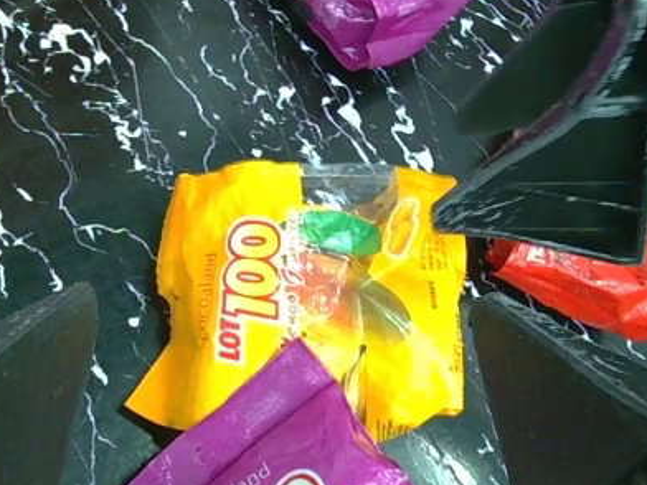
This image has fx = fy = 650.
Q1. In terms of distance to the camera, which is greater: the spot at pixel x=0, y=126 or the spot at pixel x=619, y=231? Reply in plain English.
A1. The spot at pixel x=0, y=126 is the more distant one.

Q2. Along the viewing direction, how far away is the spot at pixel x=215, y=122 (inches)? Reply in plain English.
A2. 16.3 inches.

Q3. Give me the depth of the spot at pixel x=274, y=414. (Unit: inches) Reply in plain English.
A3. 11.2 inches, roughly.

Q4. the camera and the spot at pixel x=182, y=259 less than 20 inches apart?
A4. yes

